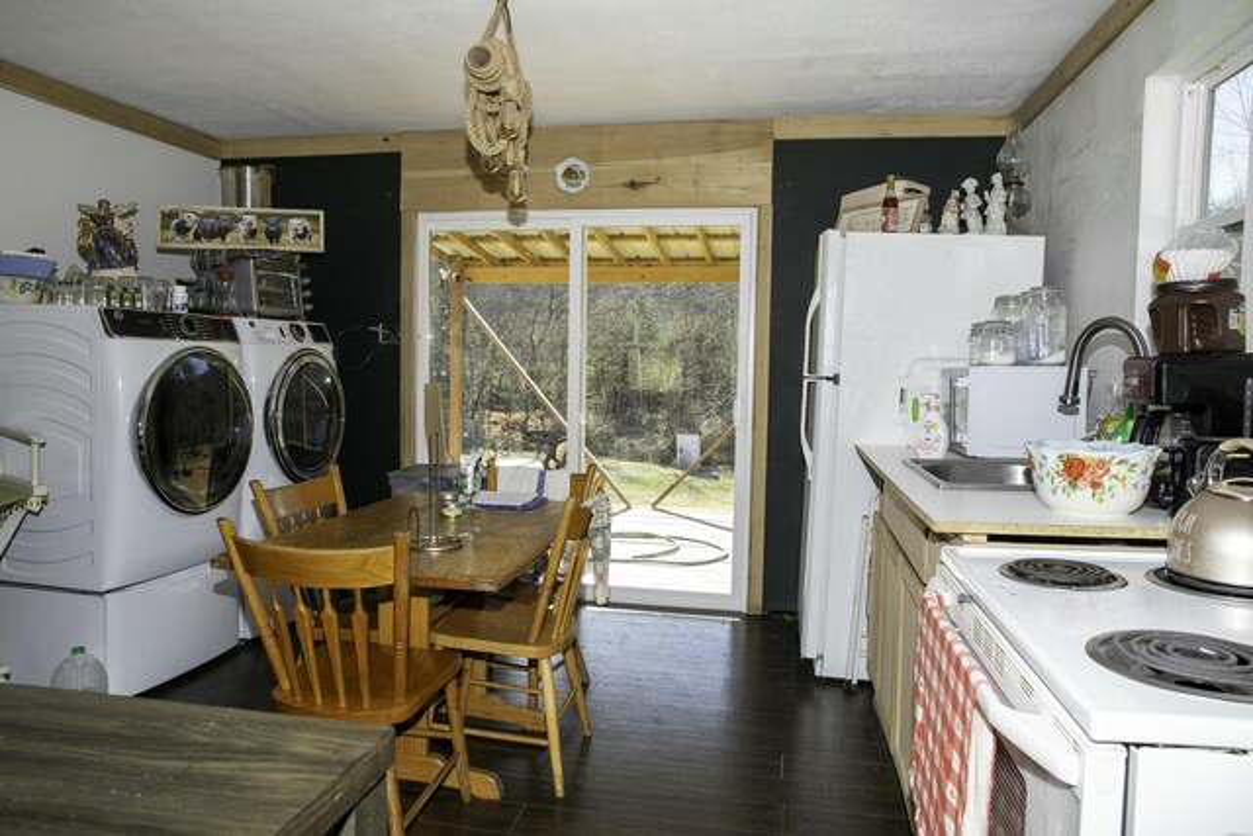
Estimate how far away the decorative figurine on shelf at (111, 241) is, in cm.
353.5
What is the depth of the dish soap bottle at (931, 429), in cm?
291.6
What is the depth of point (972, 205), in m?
3.344
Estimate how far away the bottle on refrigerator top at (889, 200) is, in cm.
328.7
